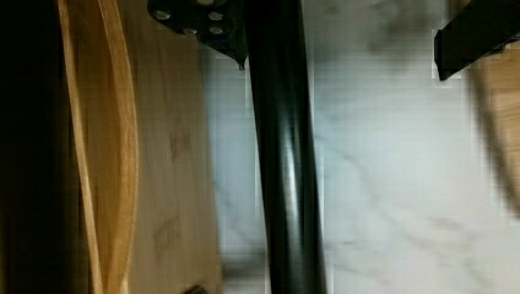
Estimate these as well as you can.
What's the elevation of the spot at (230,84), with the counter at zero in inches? 0.0 inches
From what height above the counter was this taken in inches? 8.8 inches
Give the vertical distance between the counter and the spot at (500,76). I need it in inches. 0.7 inches
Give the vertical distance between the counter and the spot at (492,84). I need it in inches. 0.7 inches
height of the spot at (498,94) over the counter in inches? 0.7 inches
